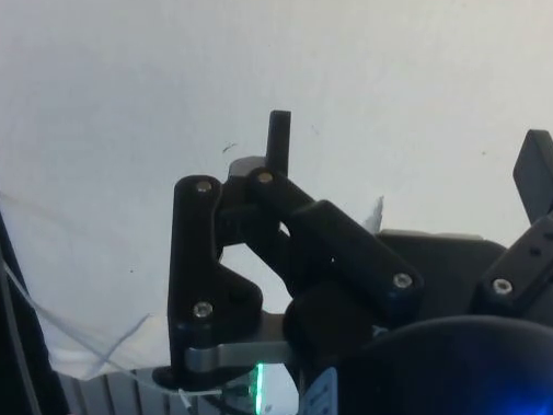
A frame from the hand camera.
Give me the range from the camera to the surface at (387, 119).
22.7in
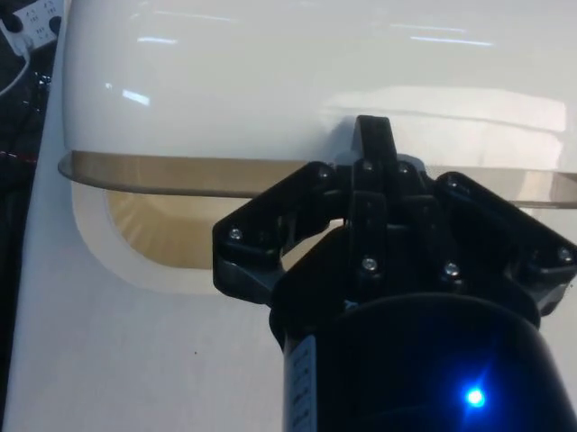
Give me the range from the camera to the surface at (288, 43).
10.1in
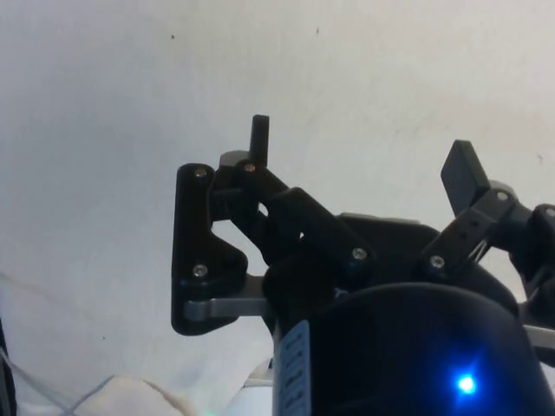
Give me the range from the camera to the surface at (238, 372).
28.5in
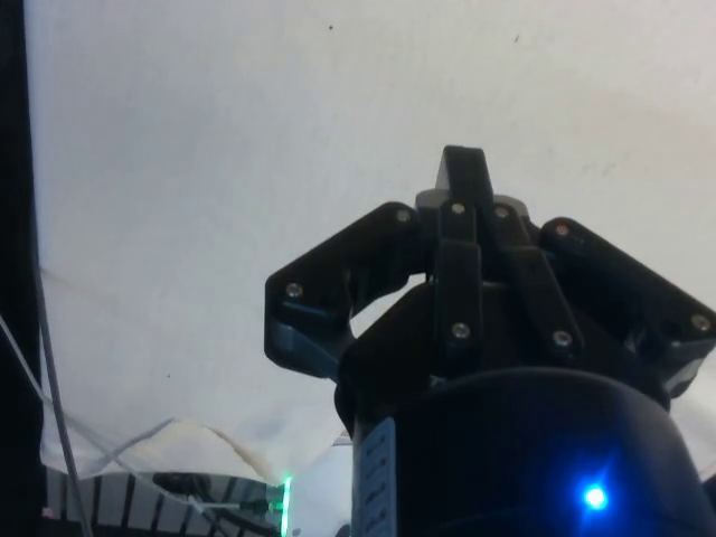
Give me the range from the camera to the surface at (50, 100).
18.4in
